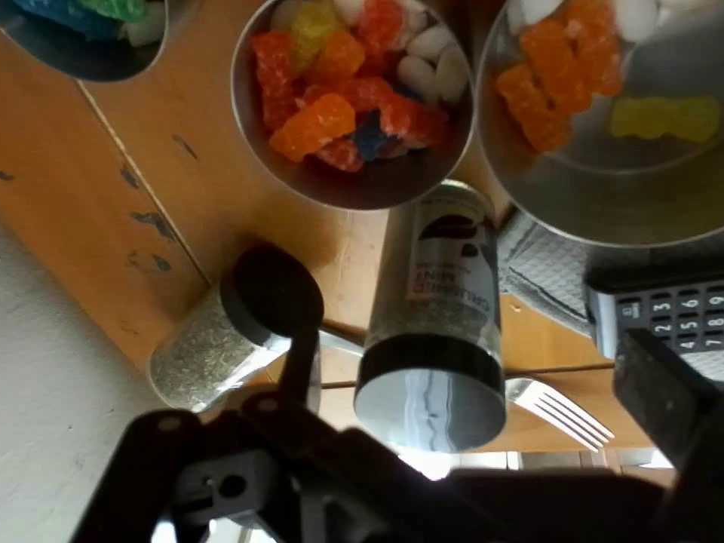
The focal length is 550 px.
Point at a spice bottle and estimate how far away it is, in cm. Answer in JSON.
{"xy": [431, 406], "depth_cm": 15.4}
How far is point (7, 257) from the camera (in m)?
0.288
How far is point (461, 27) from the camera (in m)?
0.153
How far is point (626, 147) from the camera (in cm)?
17.6
